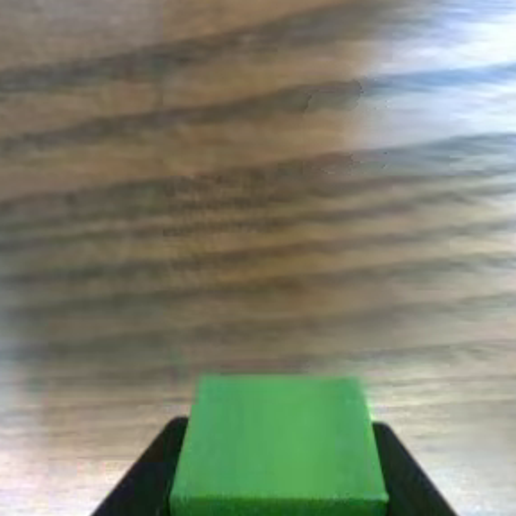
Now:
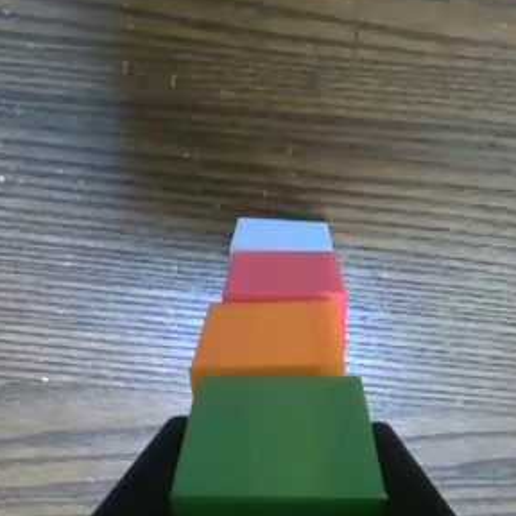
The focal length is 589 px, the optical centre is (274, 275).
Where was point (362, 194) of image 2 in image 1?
out of view
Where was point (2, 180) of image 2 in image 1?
out of view
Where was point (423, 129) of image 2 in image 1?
out of view
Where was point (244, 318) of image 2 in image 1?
out of view
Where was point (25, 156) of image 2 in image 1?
out of view
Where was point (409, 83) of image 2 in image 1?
out of view
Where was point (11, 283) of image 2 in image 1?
out of view
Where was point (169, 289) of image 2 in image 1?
out of view
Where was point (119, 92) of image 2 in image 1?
out of view
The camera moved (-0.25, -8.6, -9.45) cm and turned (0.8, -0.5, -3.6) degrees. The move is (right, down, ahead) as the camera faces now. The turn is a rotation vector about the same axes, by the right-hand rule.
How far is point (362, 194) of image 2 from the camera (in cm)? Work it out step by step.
Match in image 1: out of view, so can't triangulate
Depth by eye ≈ 16.6 cm
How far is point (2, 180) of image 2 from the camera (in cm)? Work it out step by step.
Match in image 1: out of view, so can't triangulate
Depth by eye ≈ 16.6 cm
